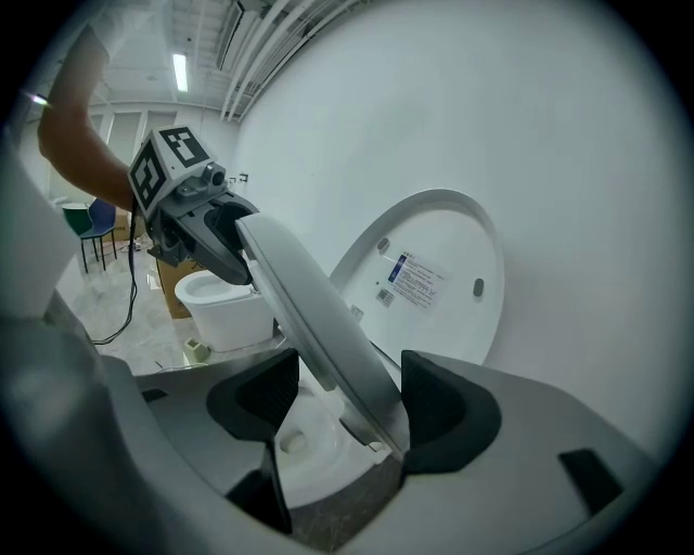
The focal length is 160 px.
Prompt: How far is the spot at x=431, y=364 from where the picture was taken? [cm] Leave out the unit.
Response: 6.6

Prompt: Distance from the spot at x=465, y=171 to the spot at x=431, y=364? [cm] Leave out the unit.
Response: 49.8

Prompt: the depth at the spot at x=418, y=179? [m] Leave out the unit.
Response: 0.435

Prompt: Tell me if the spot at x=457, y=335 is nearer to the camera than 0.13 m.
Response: No

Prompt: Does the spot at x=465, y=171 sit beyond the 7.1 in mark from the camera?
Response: Yes

